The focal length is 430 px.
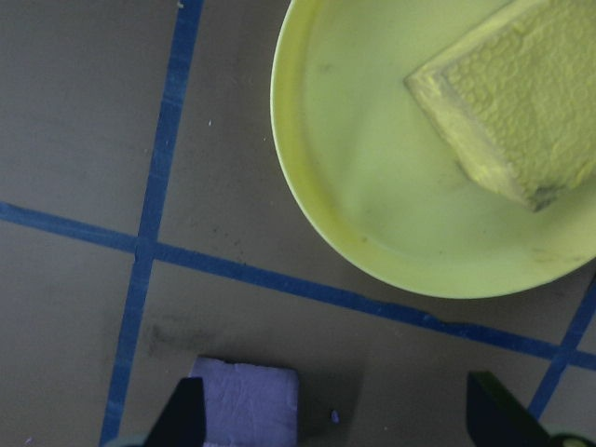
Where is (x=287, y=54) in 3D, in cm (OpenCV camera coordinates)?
(-0.6, -7.2, 18.3)

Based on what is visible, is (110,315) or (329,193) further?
(110,315)

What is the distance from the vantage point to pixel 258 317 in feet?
0.776

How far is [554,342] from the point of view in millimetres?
240

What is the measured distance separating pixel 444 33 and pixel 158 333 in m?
0.211

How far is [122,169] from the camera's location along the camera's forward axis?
214mm

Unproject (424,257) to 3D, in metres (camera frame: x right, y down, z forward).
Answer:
(0.061, 0.017, 0.216)

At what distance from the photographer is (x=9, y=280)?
231 millimetres

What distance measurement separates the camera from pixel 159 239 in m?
0.224

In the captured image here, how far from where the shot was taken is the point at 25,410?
254 mm

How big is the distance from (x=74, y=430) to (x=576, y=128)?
0.995ft

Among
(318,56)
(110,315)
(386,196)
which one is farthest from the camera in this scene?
(110,315)

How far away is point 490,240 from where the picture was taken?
216 mm

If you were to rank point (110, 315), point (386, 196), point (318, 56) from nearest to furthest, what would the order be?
point (318, 56) < point (386, 196) < point (110, 315)

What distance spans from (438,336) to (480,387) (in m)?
0.108

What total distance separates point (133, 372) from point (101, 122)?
14.0cm

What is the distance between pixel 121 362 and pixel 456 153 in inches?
8.36

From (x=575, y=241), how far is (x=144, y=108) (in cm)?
21.7

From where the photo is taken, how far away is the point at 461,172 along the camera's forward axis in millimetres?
210

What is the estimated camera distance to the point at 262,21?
19.5 centimetres

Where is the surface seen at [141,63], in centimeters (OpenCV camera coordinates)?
(-7.5, -7.4, 20.0)

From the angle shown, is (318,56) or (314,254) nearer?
(318,56)

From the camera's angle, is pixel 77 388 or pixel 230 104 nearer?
pixel 230 104
